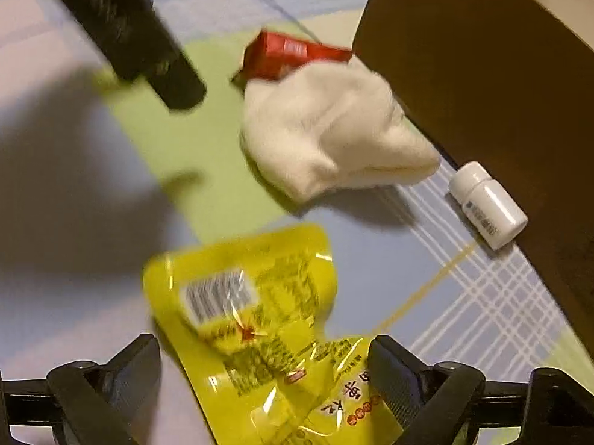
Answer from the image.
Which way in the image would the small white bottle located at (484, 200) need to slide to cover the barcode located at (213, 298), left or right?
left
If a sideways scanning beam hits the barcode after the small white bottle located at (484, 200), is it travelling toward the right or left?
left
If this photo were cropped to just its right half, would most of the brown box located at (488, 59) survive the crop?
yes
